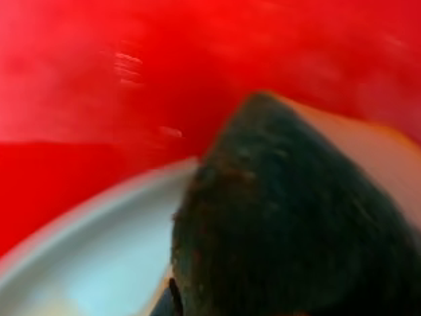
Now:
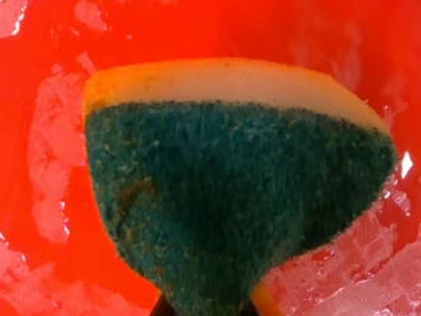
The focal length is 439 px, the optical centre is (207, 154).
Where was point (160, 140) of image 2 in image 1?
moved
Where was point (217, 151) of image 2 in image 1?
moved
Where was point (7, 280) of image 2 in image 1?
out of view
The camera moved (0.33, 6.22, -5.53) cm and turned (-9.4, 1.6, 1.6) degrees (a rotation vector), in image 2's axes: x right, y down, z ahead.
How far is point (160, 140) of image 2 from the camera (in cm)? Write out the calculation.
In image 1: it moved, so can't triangulate
Estimated depth ≈ 6.8 cm
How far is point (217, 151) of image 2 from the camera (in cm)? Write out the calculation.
In image 1: it moved, so can't triangulate
Estimated depth ≈ 6.7 cm
